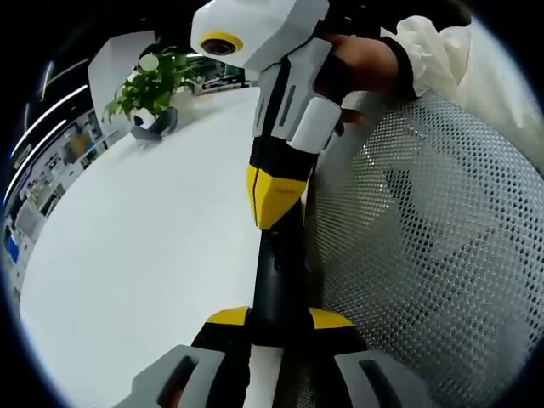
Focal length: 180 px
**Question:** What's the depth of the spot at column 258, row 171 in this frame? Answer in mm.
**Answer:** 115 mm

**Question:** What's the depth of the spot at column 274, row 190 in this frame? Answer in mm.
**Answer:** 104 mm

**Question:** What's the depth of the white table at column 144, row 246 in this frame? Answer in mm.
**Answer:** 166 mm

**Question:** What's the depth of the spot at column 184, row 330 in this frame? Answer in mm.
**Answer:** 110 mm

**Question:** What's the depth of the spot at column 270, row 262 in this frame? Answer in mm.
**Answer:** 123 mm

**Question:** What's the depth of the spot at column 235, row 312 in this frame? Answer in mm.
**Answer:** 93 mm

